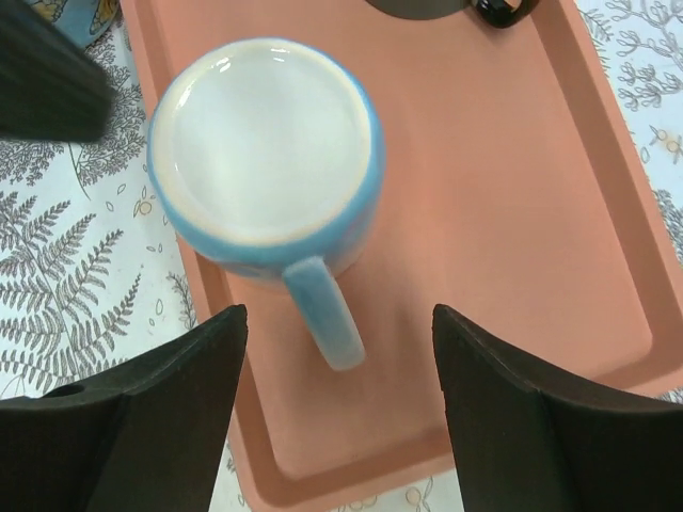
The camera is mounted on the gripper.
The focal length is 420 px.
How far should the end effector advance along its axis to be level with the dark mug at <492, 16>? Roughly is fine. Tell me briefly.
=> Roughly 16 cm ahead of the tips.
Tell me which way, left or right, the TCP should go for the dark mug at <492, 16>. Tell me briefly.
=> I'm going with right.
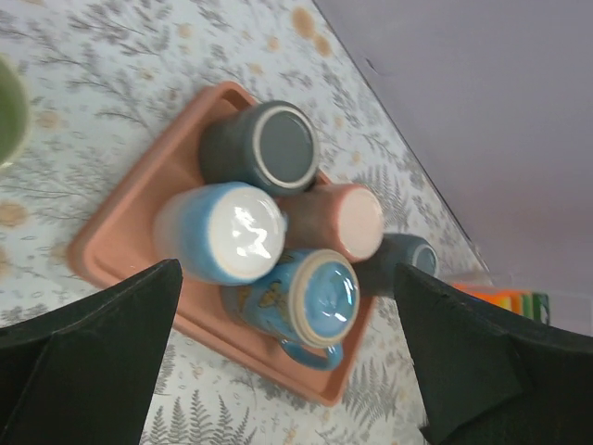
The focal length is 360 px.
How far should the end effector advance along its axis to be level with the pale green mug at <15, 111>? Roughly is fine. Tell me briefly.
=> Roughly 11 cm ahead of the tips.
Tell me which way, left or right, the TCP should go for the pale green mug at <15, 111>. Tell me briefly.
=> I'm going with left.
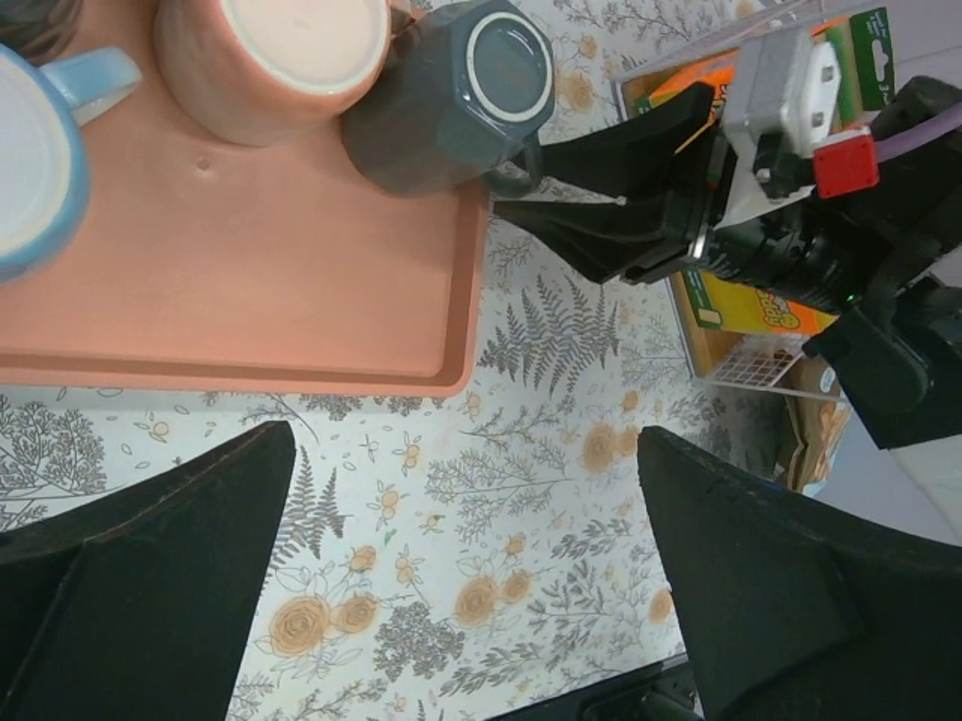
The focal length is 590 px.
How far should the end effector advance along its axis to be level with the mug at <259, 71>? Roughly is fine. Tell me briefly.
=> Roughly 15 cm ahead of the tips.
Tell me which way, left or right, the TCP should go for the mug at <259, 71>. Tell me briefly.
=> I'm going with left.
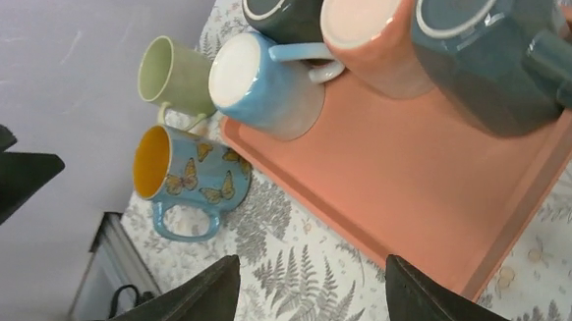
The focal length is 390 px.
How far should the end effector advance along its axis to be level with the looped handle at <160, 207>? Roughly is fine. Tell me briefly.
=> Roughly 20 cm ahead of the tips.
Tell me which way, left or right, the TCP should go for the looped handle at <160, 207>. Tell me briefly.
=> I'm going with left.
